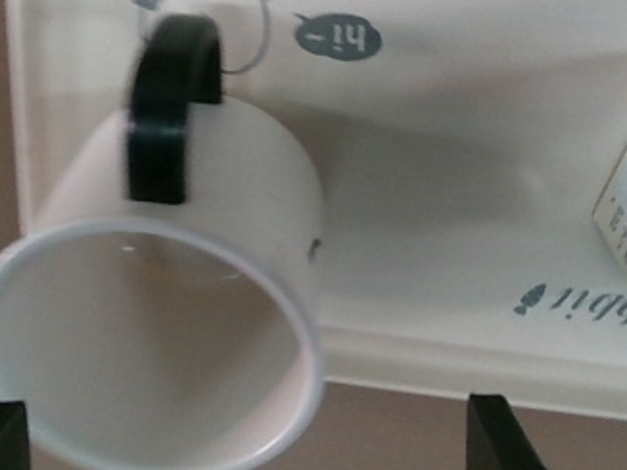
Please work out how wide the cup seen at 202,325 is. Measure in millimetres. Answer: 87 mm.
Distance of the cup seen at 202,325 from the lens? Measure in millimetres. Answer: 268 mm.
